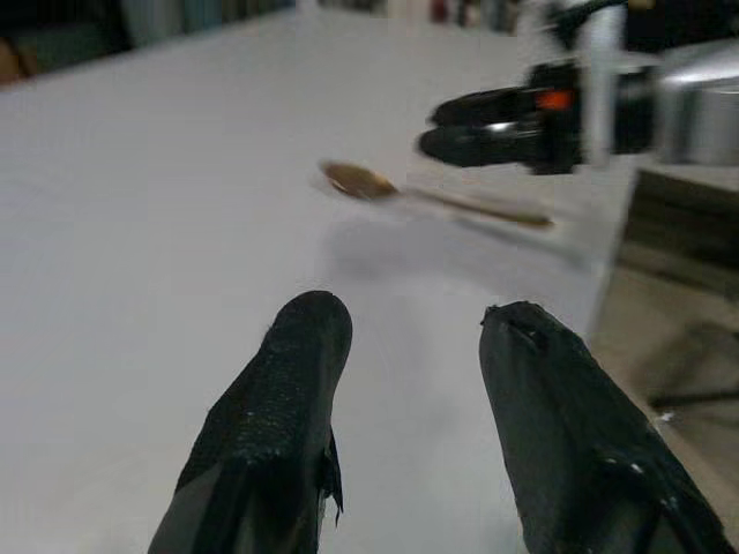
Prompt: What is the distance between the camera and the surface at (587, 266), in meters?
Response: Approx. 0.339 meters

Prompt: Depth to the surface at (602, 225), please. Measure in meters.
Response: Approx. 0.376 meters

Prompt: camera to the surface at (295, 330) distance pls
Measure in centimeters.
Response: Approx. 7.7 centimeters

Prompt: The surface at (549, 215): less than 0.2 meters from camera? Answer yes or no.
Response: No

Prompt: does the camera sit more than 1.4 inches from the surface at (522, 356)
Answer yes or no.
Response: Yes

